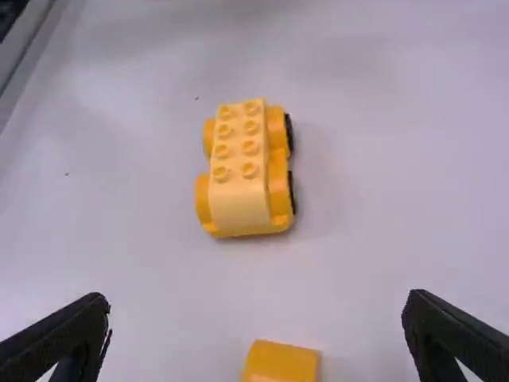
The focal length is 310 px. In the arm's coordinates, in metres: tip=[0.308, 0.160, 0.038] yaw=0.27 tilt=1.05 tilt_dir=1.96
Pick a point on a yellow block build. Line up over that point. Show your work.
Yellow block build: pixel (244, 196)
Where the gripper would land: (286, 342)
Gap right in the picture ≈ -0.015 m
Gap up in the picture ≈ 0.069 m
Picture right, in the arm's axes = (cos(yaw), sin(yaw)) = (cos(0.27), sin(0.27)) = (0.964, 0.267)
Picture up, in the arm's axes = (-sin(yaw), cos(yaw)) = (-0.267, 0.964)
Move = gap right × picture right + gap up × picture up = -0.015 × (0.964, 0.267) + 0.069 × (-0.267, 0.964) = (-0.033, 0.063) m
New position = tip + move = (0.308, 0.160) + (-0.033, 0.063) = (0.275, 0.223) m
Distance to move = √((-0.033)² + 0.063²) = 0.071 m
Lined up before the move (within 0.02 m)? 0.071 ≥ 0.02, so no
